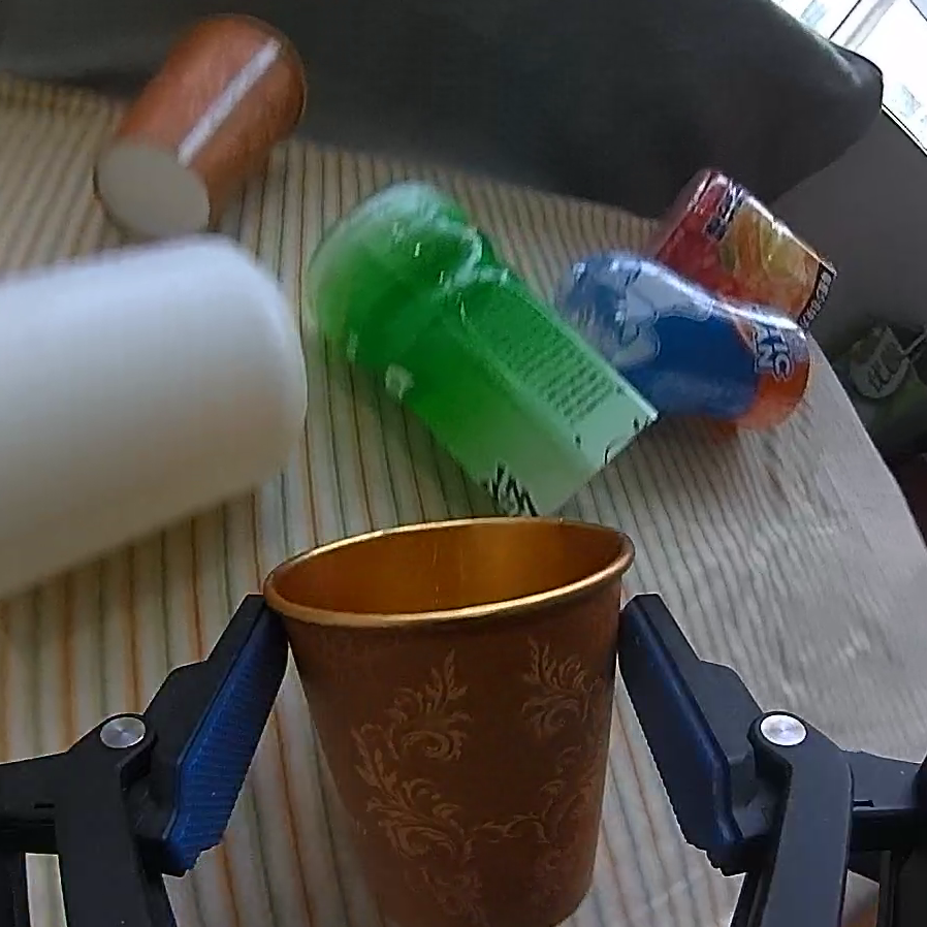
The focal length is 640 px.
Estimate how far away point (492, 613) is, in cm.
8.8
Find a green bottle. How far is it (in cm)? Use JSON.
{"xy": [411, 292], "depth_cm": 19.1}
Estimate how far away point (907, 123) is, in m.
1.227
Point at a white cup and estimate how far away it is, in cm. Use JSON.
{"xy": [90, 404], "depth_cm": 11.4}
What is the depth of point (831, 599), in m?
0.274
